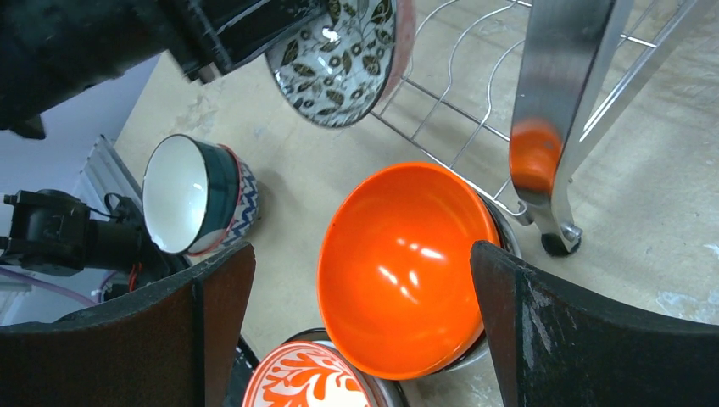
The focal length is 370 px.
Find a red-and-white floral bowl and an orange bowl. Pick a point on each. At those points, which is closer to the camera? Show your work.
Red-and-white floral bowl: at (304, 381), depth ≈ 26.7 cm
Orange bowl: at (407, 263), depth ≈ 22.3 cm
Comparison: 22.3 < 26.7
Closer to the camera: orange bowl
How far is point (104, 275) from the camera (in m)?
0.551
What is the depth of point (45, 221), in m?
0.393
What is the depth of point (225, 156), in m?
0.348
